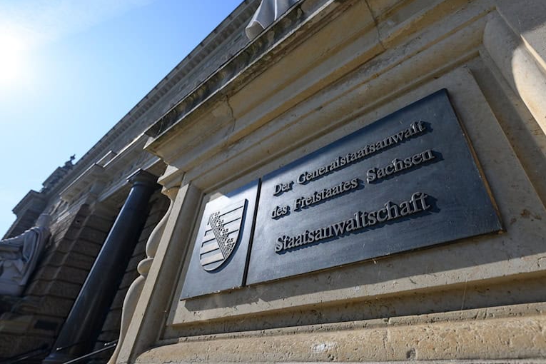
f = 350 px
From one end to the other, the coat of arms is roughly 11.9 inches.
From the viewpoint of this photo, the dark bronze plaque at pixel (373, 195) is 38.7 inches away.
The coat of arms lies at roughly 51.0 inches from the camera.
